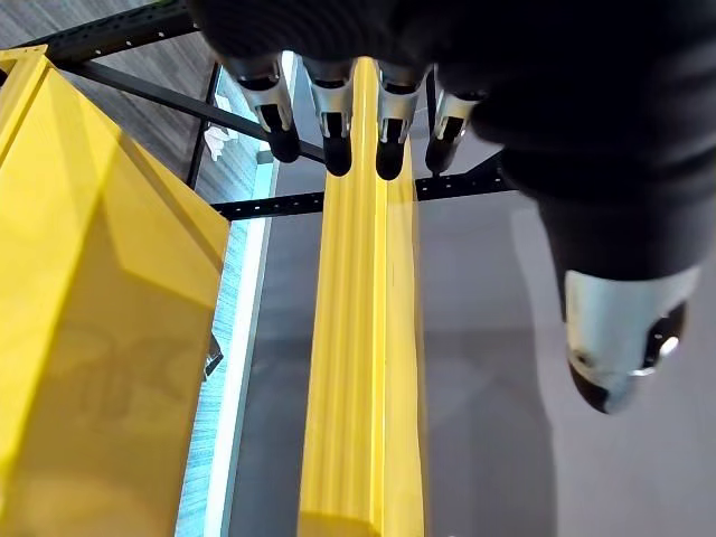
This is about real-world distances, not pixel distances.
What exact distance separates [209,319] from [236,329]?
0.352 metres

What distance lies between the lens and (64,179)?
18.74 inches

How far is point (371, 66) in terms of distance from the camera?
37.7cm

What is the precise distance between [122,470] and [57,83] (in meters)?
0.568

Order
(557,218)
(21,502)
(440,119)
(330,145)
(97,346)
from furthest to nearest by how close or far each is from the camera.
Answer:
(97,346)
(21,502)
(330,145)
(440,119)
(557,218)

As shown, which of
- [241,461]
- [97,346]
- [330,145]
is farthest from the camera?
[241,461]

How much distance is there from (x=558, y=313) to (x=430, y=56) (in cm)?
99.5

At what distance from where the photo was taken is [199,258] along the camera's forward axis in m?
0.739

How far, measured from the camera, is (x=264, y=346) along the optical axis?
1080mm

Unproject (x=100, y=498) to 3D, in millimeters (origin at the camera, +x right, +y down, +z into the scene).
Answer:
(-382, 301, 502)

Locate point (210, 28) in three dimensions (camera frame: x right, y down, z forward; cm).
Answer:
(-2.7, -4.5, 6.0)

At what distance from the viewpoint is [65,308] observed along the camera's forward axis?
472 mm

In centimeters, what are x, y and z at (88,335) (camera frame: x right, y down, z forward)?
(-39.6, 6.6, 50.1)

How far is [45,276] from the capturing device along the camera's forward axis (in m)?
0.449

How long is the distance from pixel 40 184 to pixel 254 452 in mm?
799

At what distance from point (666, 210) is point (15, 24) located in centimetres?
95.4

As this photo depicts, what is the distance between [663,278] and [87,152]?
0.671 metres

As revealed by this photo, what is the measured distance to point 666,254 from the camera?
6.7cm

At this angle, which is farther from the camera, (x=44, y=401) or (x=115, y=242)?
(x=115, y=242)

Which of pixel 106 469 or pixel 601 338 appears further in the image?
pixel 106 469

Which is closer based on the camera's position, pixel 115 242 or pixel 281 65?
pixel 281 65

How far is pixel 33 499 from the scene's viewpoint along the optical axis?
41.8cm

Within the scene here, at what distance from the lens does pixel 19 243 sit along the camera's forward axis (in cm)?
42.2
